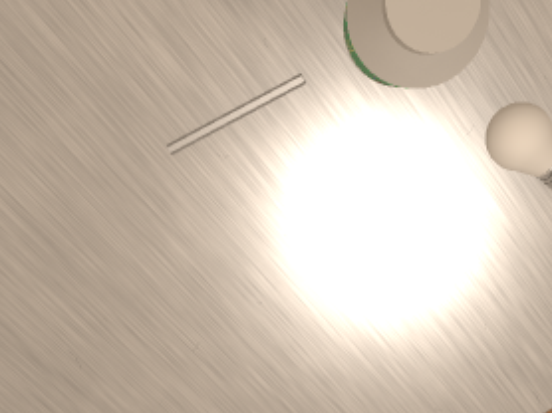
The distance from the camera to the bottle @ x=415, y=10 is 20.5 cm.
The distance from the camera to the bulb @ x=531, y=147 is 28.6 cm.
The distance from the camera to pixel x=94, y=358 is 35.9 cm.
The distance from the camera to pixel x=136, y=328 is 35.3 cm.
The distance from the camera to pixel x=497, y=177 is 32.1 cm.
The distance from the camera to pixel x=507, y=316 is 33.3 cm.
